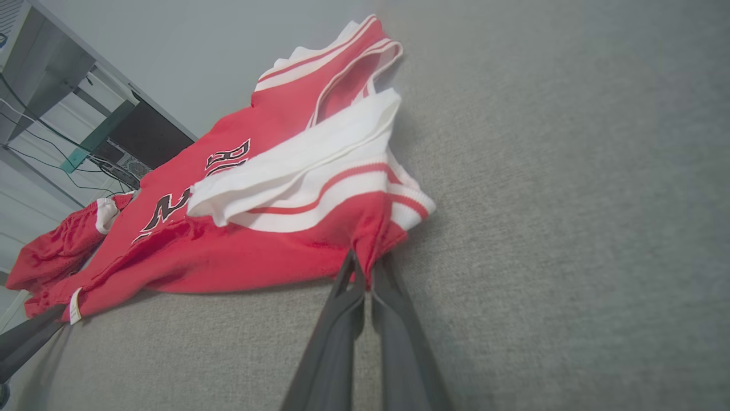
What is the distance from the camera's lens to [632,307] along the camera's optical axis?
7.0 cm

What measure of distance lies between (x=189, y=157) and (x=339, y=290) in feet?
1.09

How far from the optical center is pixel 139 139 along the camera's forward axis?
1223mm

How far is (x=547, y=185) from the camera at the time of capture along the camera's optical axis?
9.4 centimetres

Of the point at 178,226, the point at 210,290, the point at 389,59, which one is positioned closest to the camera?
the point at 210,290

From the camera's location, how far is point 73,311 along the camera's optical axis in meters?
0.27

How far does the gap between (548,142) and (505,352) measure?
7.5 cm

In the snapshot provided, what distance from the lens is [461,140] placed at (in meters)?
0.12

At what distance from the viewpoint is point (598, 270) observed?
7.7cm

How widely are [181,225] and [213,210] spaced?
3.18 inches

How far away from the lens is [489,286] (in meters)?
0.09

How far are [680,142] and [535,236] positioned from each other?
50 mm

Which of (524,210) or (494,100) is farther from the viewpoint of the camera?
(494,100)

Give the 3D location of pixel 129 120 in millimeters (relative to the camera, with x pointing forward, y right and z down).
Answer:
(1210, -1035, -480)

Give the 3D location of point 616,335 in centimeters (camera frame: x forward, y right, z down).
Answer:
(6.9, 6.4, 2.7)

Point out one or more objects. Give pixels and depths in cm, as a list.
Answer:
- garment (256, 252): 14.7 cm

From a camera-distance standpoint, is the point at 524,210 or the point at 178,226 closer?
the point at 524,210

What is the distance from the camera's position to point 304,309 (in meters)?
0.12
